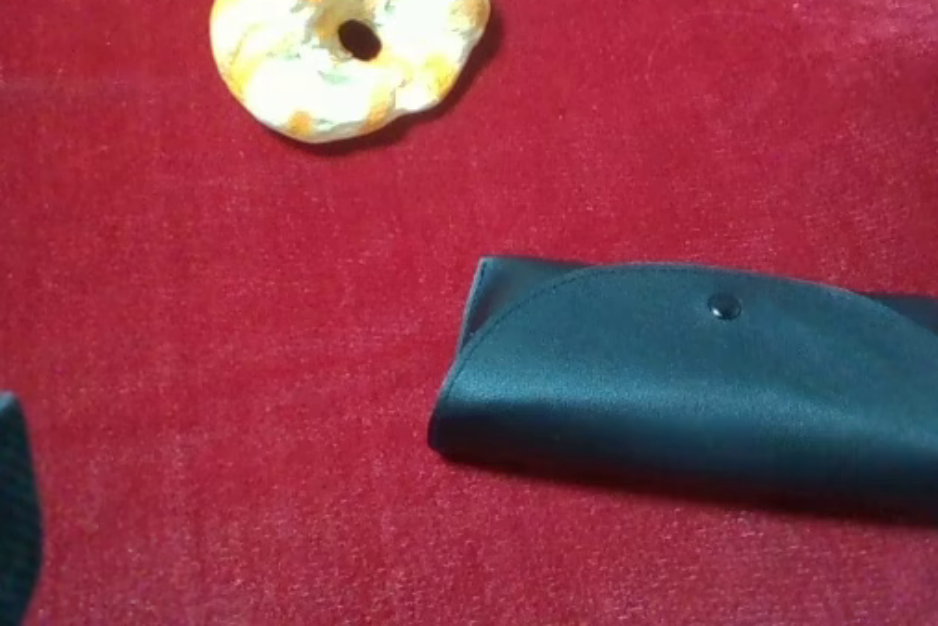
lateral gap to the flat black leather-like pouch seen at [706, 376]:
right 69 mm
